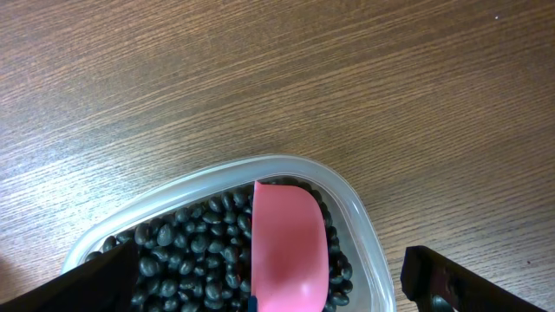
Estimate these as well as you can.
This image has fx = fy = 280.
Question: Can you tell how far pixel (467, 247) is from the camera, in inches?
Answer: The depth is 7.8 inches.

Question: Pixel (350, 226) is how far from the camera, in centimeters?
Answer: It's 13.4 centimeters away.

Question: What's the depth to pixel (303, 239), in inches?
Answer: Roughly 5.2 inches.

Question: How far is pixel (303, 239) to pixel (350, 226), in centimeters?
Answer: Roughly 2.4 centimeters.

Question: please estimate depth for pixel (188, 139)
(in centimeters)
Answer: It's about 21.2 centimeters away.

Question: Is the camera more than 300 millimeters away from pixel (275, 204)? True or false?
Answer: False

